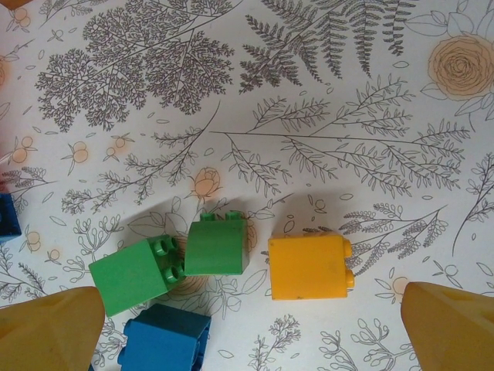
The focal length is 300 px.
[request] A gripper sweeps horizontally across the image from the right edge to the left edge. Which does it pass first, the yellow lego at (307, 266) or the blue lego at (167, 336)?
[reply] The yellow lego.
[request] If you stood facing the lens, would the yellow lego at (307, 266) be on your right compared to the blue lego at (167, 336)?
[reply] No.
